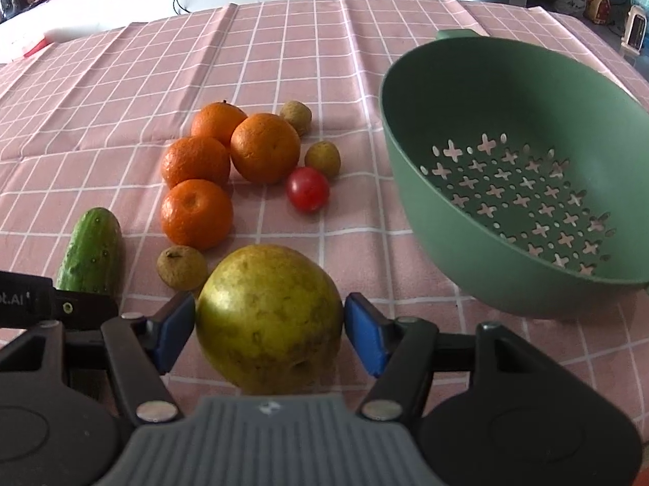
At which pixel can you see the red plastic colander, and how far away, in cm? Not in the image.
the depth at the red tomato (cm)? Approx. 23.2 cm.
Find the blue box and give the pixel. Not found.
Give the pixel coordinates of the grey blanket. Can't see any grey blanket.
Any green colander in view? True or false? True.
